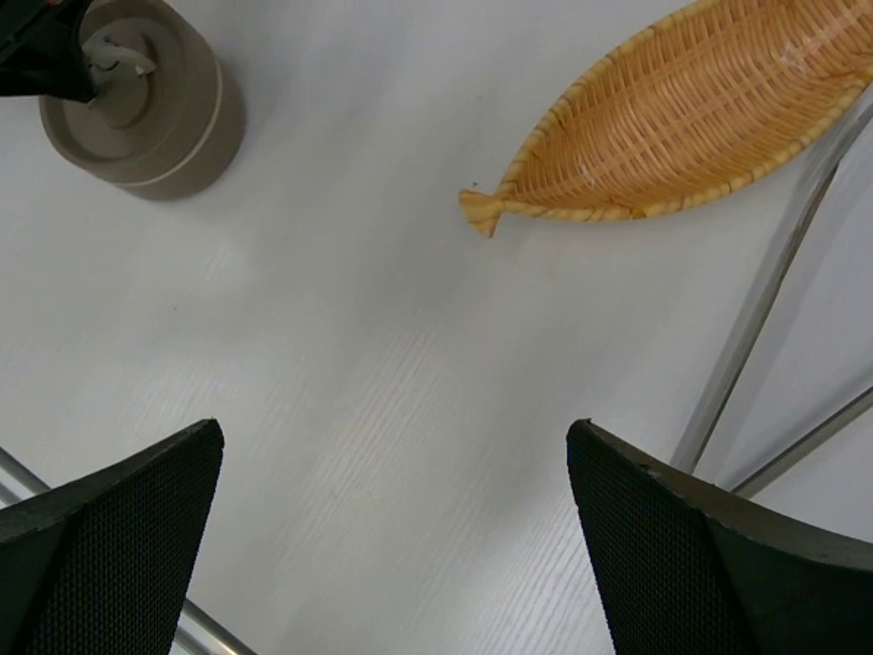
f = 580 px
How far the fingers are from the ribbed beige round lid at pixel (158, 135)? 11.4 inches.
If the end effector travels 20 inches straight along where it's pointed, does it stop short of the orange woven leaf-shaped dish at pixel (728, 87)? No.
The orange woven leaf-shaped dish at pixel (728, 87), left or right of the fingertips, and how much? 7.5 inches right.
